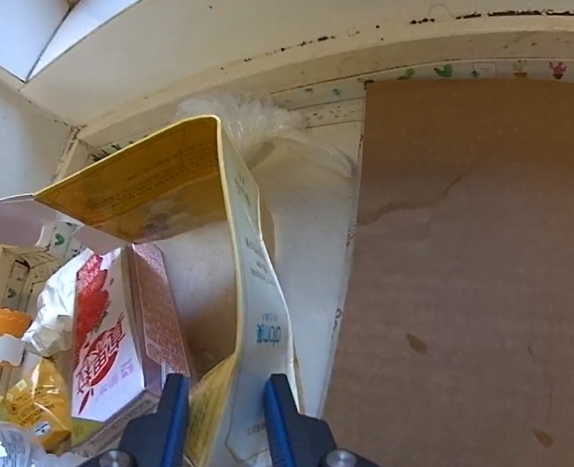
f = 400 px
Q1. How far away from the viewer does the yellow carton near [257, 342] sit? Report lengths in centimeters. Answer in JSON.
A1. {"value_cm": 11.4}

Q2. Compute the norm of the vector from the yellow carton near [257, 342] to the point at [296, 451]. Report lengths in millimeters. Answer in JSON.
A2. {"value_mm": 40}

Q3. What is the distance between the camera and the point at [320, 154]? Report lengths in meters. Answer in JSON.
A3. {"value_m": 0.226}

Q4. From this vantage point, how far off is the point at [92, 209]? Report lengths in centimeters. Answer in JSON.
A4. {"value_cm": 15.1}

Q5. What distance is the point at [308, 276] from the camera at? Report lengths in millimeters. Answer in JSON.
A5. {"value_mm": 198}

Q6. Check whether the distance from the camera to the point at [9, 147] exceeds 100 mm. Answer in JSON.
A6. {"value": true}

